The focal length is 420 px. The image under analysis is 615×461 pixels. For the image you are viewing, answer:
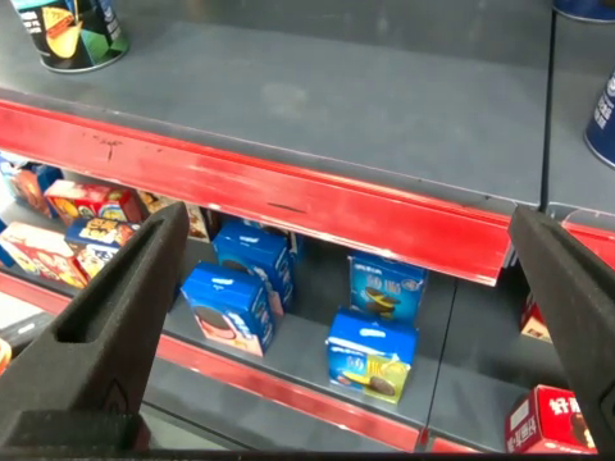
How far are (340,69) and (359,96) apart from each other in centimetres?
3.7

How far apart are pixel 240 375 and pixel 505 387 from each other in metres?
0.366

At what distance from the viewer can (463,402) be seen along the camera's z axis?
0.543 metres

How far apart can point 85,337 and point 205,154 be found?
0.199 metres

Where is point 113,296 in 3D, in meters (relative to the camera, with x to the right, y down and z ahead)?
(-0.040, 0.014, 0.089)

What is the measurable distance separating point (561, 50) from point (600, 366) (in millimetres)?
300

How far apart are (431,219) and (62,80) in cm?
29.2

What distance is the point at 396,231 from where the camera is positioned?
243mm

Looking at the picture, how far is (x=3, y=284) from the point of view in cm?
73.9

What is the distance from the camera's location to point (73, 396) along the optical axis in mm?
67

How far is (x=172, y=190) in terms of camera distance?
0.961 ft

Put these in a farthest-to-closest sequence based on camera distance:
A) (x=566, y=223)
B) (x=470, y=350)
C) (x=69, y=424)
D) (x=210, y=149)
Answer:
(x=470, y=350) > (x=210, y=149) > (x=566, y=223) > (x=69, y=424)

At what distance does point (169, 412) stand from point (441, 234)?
79.8 cm

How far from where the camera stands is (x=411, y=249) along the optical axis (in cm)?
24.4

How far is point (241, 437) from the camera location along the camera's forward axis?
0.802 m

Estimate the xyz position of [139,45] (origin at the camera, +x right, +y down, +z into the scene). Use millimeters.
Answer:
(-139, -153, 352)

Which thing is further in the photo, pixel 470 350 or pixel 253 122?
pixel 470 350

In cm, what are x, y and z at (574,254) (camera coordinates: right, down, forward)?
(6.4, 0.6, 9.9)

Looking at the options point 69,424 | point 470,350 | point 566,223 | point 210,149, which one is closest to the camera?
point 69,424

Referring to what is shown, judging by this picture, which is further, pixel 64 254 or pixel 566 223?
pixel 64 254

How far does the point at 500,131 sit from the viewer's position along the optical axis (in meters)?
0.253

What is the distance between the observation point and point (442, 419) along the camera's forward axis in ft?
1.751

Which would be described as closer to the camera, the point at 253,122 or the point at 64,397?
the point at 64,397
